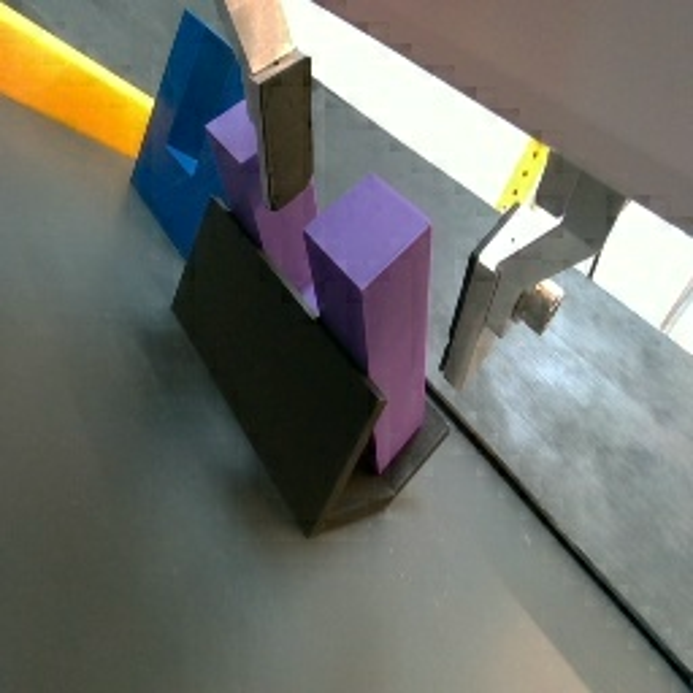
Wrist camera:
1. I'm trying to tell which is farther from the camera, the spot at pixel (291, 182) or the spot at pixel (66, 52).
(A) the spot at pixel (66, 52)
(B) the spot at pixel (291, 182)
A
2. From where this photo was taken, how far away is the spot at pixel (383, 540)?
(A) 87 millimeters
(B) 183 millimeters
B
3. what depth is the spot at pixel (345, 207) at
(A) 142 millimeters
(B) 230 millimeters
A
